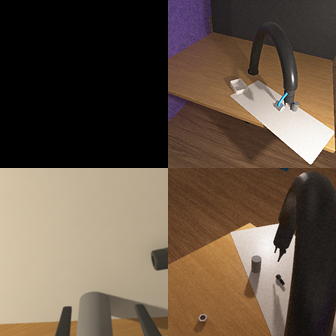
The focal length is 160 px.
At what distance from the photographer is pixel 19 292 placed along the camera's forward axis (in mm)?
195

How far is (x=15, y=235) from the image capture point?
14.8cm

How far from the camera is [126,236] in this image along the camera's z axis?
0.143 metres

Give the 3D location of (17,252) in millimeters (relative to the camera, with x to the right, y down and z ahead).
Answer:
(-65, 1, 160)

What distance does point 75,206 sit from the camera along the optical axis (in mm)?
130

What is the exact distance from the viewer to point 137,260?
159 millimetres

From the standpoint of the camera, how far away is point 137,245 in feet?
0.486

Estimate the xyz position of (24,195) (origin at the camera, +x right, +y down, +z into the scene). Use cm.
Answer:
(-4.6, -4.3, 12.7)

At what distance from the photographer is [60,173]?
4.57 inches

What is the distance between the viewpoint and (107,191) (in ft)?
0.399

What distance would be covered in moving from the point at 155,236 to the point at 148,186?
43mm

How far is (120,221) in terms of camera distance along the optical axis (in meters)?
0.135

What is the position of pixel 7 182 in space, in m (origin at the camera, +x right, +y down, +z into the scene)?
(-0.056, -0.051, 0.122)
